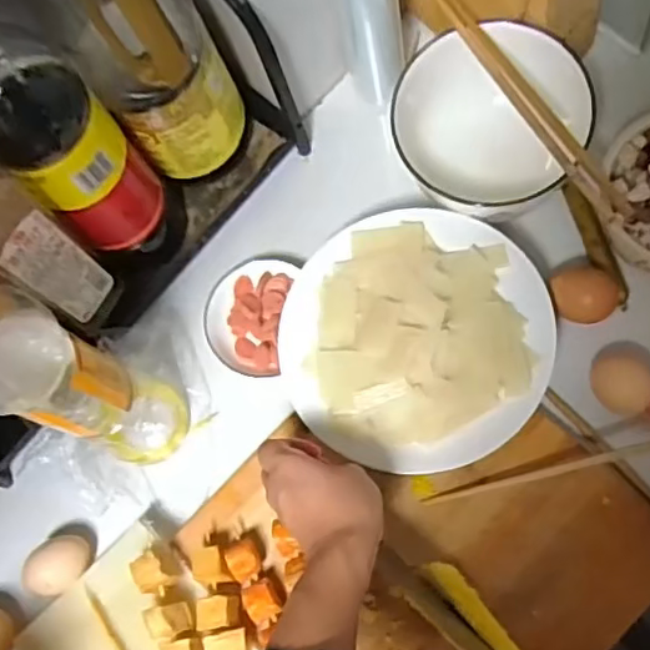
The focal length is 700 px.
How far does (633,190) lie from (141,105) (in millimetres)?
361

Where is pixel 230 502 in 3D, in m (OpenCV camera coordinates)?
(-0.074, 0.147, 0.561)

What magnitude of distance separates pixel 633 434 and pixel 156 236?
422 mm

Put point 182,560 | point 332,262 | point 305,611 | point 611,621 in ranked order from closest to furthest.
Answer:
point 305,611 → point 611,621 → point 182,560 → point 332,262

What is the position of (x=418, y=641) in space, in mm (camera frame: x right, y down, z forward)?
(71, 241, 486)

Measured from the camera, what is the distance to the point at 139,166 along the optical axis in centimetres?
59.2

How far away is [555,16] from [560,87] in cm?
4.9

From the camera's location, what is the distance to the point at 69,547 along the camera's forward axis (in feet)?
1.88

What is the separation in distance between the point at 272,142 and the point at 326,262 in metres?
0.14

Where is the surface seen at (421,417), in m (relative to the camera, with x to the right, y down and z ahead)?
(0.073, 0.072, 0.511)

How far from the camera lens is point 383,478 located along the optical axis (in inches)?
21.24

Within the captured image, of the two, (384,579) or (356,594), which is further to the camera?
(384,579)

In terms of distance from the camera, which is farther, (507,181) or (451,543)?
(507,181)

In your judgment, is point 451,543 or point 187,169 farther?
point 187,169

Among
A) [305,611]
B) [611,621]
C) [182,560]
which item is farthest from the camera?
[182,560]

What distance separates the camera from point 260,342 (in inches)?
24.05

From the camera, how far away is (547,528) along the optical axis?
49.6 cm

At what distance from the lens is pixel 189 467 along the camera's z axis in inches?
23.57

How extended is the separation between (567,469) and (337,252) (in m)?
0.25

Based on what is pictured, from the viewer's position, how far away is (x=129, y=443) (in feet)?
1.96

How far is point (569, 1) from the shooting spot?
59.6 centimetres

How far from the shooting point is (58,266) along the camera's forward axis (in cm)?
55.3

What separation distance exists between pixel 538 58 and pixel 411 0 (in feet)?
0.46
